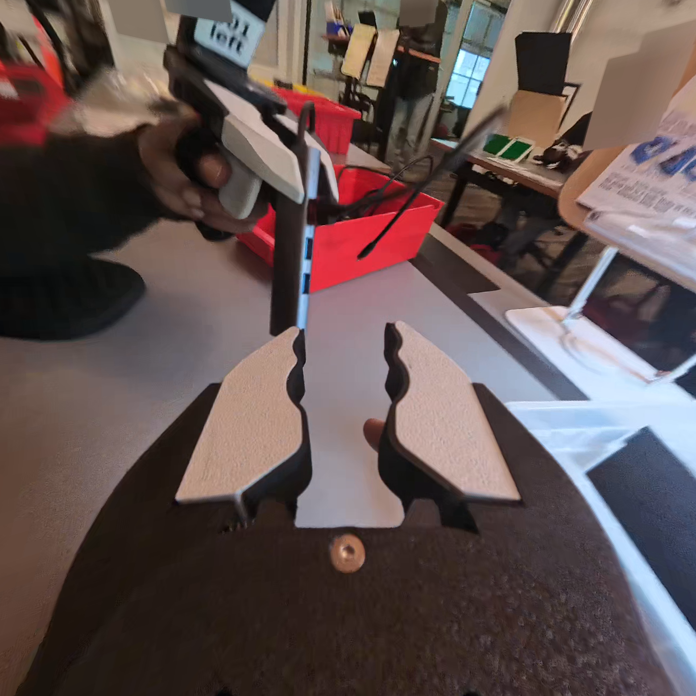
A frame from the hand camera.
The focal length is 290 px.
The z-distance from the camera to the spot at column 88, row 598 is 5 cm.
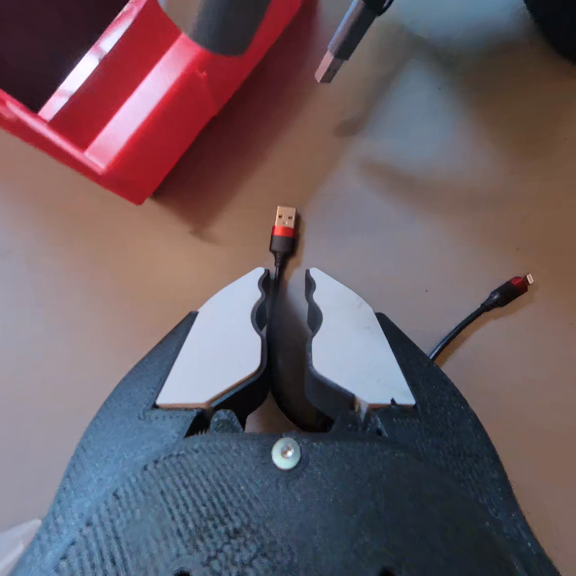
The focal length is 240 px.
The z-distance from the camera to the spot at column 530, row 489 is 14 cm.
